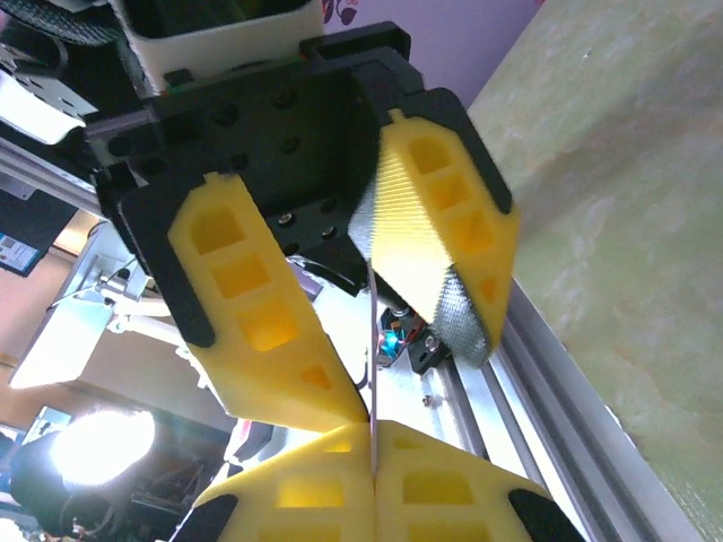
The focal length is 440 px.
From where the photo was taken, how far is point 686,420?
193mm

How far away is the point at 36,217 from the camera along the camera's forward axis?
2.543 ft

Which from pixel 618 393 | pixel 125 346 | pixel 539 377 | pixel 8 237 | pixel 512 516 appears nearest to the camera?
pixel 512 516

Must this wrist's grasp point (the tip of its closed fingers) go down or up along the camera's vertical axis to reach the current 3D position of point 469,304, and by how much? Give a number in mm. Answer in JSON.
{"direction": "up", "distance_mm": 29}

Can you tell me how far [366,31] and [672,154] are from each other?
9.03 inches

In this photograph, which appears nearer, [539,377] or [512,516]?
[512,516]

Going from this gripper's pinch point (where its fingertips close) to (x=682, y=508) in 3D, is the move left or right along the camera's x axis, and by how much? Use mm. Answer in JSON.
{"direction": "right", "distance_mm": 130}

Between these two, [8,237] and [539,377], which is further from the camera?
[8,237]

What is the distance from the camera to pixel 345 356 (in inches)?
22.65

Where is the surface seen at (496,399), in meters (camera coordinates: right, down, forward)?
(0.091, 0.088, 0.304)

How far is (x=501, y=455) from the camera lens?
0.276 metres

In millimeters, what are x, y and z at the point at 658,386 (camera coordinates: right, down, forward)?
(142, 55, 210)

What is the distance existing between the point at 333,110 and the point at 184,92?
4.0 cm

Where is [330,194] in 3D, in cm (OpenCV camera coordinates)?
(-1.2, -2.7, 15.3)

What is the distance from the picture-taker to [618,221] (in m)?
0.278

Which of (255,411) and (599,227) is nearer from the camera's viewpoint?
(255,411)

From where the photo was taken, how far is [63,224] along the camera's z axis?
31.39 inches

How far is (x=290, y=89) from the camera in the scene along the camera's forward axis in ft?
0.379

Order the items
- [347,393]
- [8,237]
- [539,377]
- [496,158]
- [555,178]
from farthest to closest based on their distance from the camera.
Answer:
[8,237] → [496,158] → [555,178] → [539,377] → [347,393]

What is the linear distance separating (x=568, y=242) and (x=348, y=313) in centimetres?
38.1

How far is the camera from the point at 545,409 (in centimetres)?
26.7

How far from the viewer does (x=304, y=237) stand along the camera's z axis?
0.525 feet

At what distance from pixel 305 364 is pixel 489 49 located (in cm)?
67.0

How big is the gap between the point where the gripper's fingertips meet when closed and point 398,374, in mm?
344

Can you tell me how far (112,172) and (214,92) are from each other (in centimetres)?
3.6

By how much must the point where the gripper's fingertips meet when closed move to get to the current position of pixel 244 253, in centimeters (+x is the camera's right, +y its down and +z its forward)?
(-2.7, -4.0, 0.0)
